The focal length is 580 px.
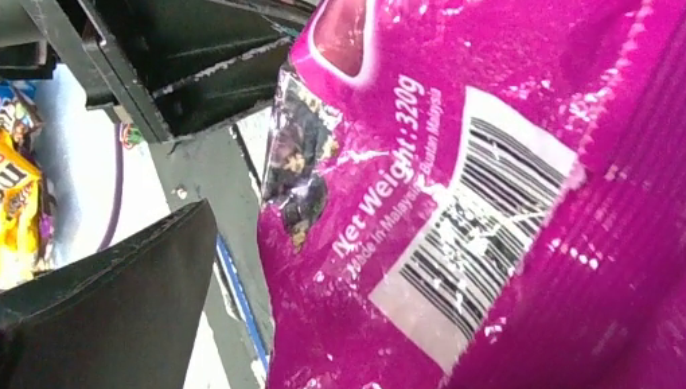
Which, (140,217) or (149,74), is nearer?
(149,74)

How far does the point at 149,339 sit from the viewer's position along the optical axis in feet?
0.373

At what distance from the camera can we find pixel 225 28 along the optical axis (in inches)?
7.17

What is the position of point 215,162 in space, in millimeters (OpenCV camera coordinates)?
(-80, -21, 373)

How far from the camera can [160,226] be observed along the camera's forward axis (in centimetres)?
12.5

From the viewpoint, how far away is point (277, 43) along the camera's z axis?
0.189 m

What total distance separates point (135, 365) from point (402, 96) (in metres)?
0.066

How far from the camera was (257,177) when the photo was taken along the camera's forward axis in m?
0.334

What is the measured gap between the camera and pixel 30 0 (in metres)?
0.161

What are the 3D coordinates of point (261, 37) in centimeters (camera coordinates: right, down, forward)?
(-2.6, -5.1, 18.7)

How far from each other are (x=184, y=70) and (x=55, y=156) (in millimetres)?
557

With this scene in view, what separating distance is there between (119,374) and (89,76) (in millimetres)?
114

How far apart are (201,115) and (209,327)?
9.00 inches

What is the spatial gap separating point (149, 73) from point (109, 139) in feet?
1.247

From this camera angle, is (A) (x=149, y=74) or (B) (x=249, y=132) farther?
(B) (x=249, y=132)

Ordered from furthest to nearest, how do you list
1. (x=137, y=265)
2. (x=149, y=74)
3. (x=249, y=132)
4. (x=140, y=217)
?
(x=140, y=217), (x=249, y=132), (x=149, y=74), (x=137, y=265)

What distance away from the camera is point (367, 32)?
0.093 metres

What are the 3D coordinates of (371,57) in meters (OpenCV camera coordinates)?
(0.005, -0.022, 0.093)

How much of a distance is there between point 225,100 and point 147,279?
10.5 centimetres

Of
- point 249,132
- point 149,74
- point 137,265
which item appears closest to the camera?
point 137,265

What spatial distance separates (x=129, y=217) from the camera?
0.496 metres

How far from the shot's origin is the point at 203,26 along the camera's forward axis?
0.180 m
